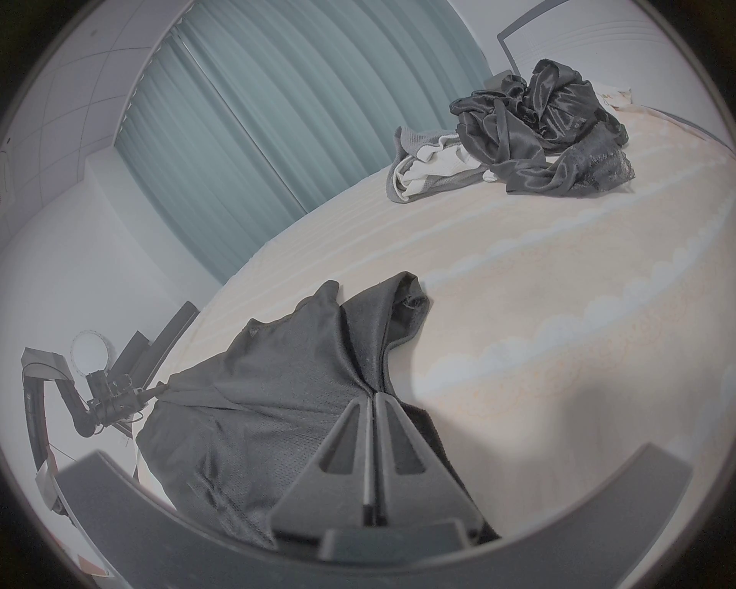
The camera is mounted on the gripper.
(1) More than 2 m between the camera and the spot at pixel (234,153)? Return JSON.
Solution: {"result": false}
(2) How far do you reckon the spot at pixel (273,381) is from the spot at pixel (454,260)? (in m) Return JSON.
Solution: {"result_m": 0.173}
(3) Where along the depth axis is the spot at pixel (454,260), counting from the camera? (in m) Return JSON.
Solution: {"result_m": 0.150}
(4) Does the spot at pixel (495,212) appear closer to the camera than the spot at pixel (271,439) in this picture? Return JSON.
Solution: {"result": false}
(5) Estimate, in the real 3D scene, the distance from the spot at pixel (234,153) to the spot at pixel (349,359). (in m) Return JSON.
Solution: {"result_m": 1.887}
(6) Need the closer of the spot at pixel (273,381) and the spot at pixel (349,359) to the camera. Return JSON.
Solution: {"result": "spot at pixel (349,359)"}
